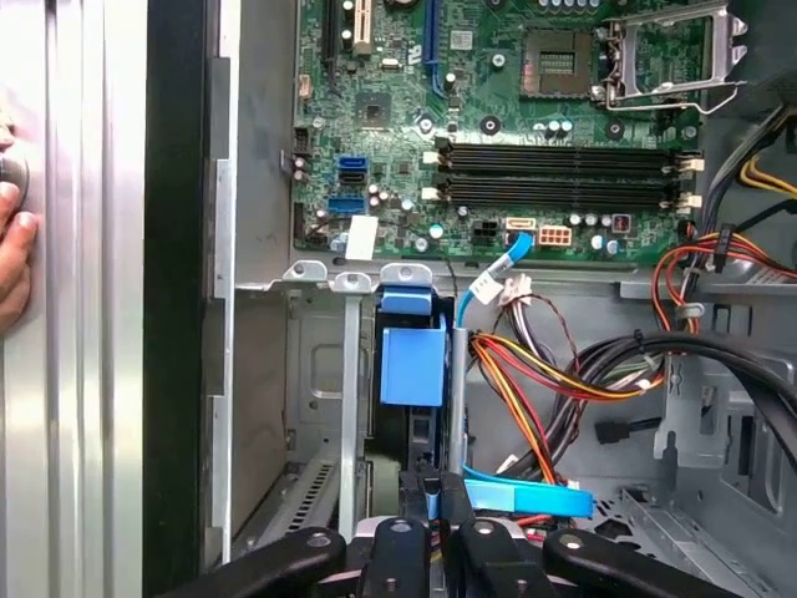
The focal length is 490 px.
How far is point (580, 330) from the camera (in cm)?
31.4
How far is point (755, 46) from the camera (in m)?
0.259
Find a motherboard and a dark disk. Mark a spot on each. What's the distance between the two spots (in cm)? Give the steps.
Motherboard: at (455, 121), depth ≈ 30.2 cm
Dark disk: at (491, 123), depth ≈ 30.0 cm
Gap in the image plane ≈ 2.2 cm
Depth gap = 30.2 - 30.0 = 0.2 cm
Straight-line distance = √(gap in the image plane² + depth gap²) = √(2.2² + 0.2²) = 2.2 cm
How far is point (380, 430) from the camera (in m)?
0.173
